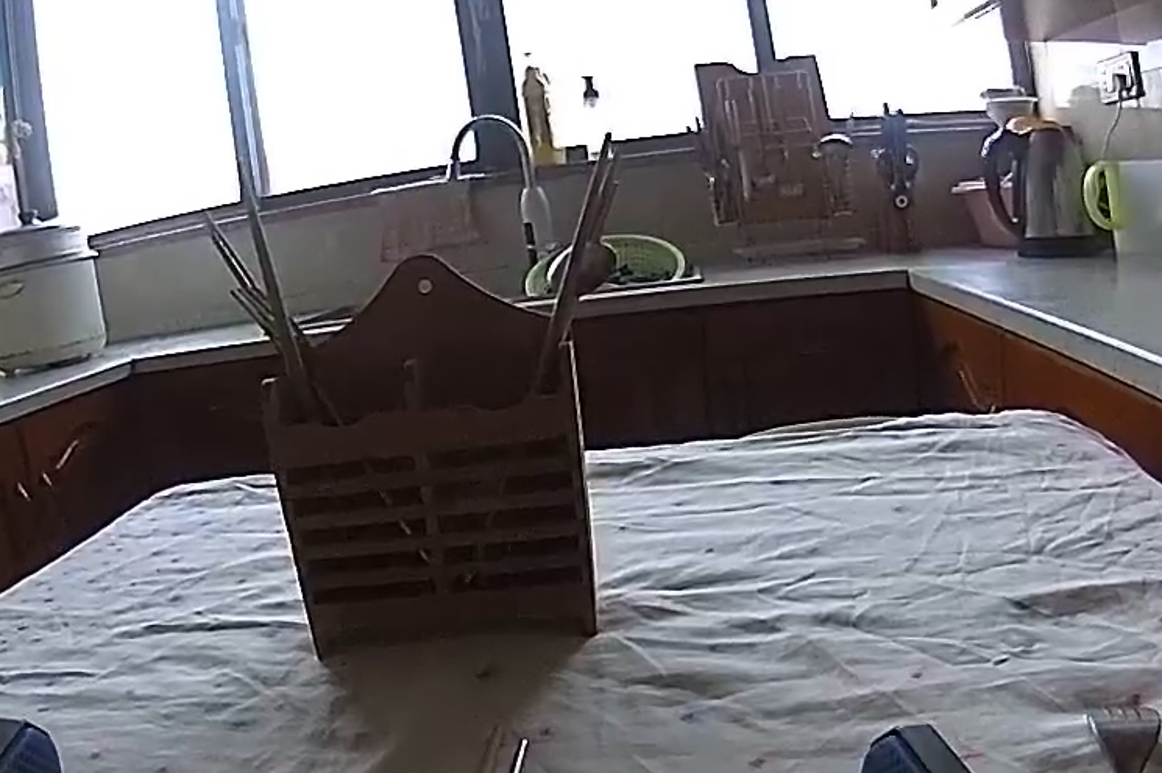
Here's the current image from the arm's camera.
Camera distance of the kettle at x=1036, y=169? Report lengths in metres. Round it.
1.37 m

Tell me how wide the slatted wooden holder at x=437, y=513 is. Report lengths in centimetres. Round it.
15 cm

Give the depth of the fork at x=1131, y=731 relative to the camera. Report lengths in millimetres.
258 mm

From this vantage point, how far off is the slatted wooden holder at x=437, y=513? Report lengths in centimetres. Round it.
45 cm

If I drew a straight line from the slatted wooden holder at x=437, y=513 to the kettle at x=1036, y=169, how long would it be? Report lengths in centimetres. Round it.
145 cm

